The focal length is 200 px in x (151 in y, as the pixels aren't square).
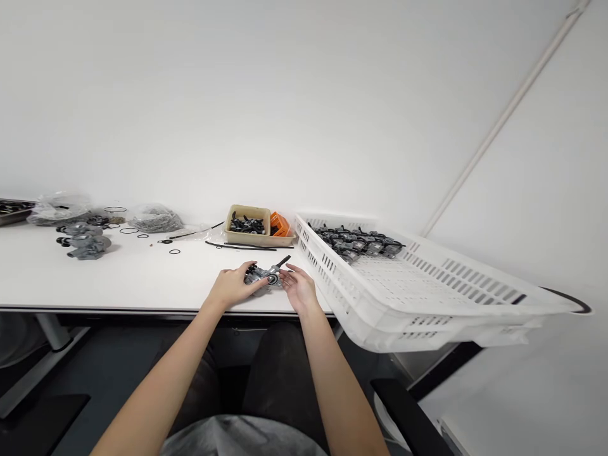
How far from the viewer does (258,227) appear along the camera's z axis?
715 mm

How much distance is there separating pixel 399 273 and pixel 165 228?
0.82 m

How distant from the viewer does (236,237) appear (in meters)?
0.66

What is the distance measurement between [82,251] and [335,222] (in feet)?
2.80

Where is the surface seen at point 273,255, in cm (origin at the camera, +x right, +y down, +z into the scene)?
(-10.5, 12.1, 64.8)

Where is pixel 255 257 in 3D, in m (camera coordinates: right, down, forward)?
(-0.158, 0.124, 0.604)

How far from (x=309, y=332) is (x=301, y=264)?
0.28 metres

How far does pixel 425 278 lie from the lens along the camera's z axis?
0.71m

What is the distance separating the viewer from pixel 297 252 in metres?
0.71

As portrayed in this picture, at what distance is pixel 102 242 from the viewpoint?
1.406 feet

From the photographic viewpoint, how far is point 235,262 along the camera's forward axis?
564mm

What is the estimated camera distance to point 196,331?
29.0 cm

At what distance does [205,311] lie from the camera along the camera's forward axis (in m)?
0.33

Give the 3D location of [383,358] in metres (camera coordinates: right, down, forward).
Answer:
(0.429, 0.959, 1.189)

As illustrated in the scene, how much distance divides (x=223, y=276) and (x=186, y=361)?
0.604 ft

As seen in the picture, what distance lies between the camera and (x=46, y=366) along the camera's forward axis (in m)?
0.64

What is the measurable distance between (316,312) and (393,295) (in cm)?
27.2

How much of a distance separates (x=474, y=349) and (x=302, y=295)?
600mm
